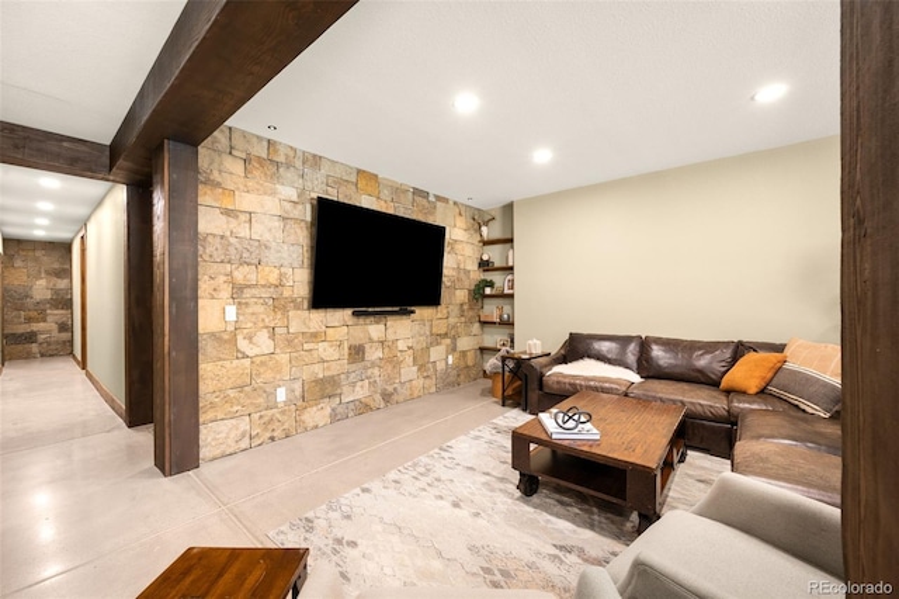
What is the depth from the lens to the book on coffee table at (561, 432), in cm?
210.7
